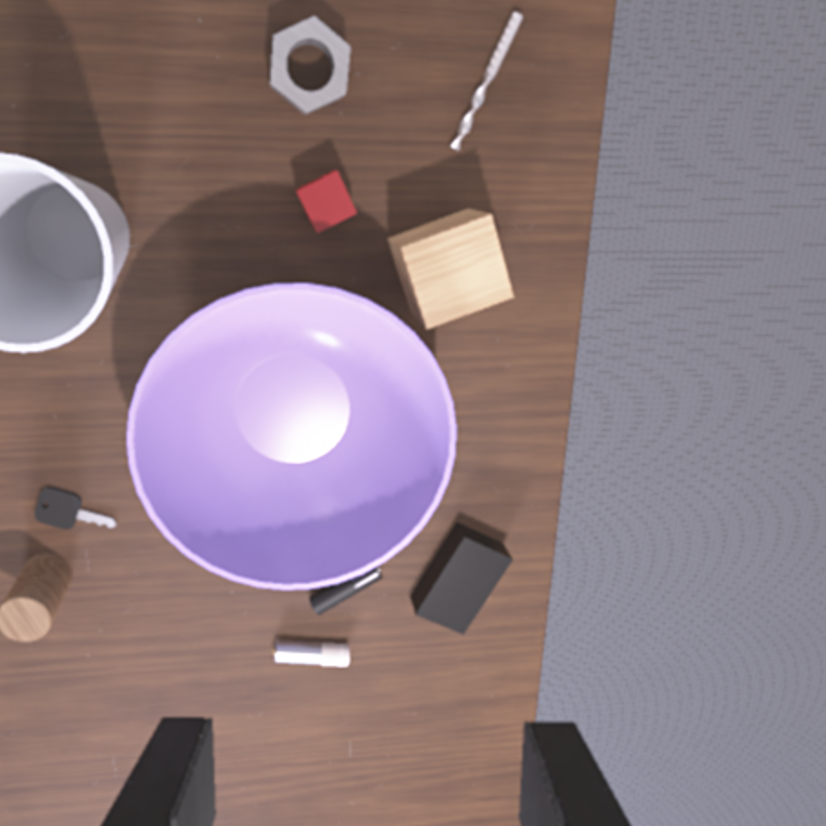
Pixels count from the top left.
For the gripper to line up with the block located at column 326, row 201, what vertical move in the gripper's own frame is needed? Measure in mm.
140mm up
How far must the arm move sideways so the gripper is aligned with the block located at column 326, row 201? Measure in mm.
23mm to the left
How far is the nut located at column 328, row 46 from the end effector fingertips? Measure in mm.
around 339mm
Before approaching the block located at column 452, row 266, how far must I move horizontally and vertically to be lined up? Measure in mm.
43mm to the right and 106mm up
The key located at column 66, row 510: nearer than 200mm to the end effector's fingertips? Return a boolean.
false
The bowl located at column 292, row 435 sits on which side of the fingers, left or right?
left
Follow the gripper's pointing line: does it get within 50mm of the battery located at column 344, row 590? Return a boolean.
false
Estimate the straight-line distance from the gripper tips to the block located at column 461, row 579. Measure in mm.
around 338mm
